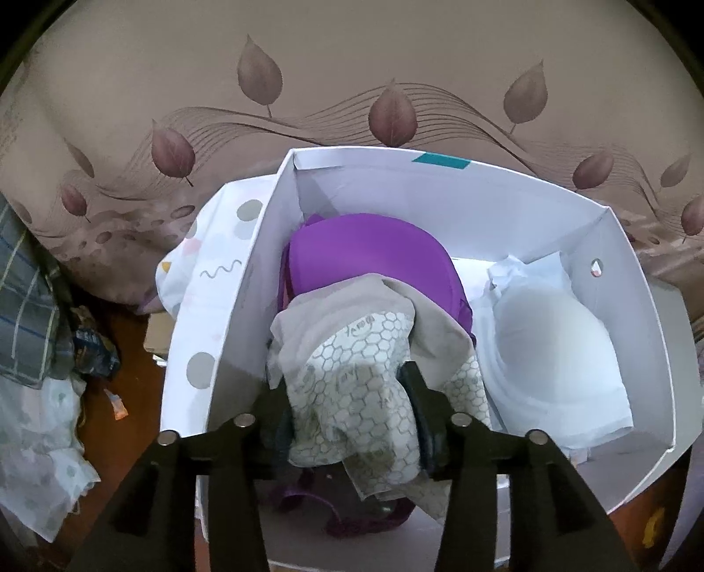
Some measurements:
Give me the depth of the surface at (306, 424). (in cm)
The depth is 9 cm.
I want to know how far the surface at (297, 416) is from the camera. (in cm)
Depth: 9 cm.
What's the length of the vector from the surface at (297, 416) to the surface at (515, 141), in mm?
They're about 367 mm apart.
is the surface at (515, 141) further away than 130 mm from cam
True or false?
True
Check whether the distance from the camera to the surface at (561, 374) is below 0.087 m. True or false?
False
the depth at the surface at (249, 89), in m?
The camera is 0.22 m from the surface at (249, 89).
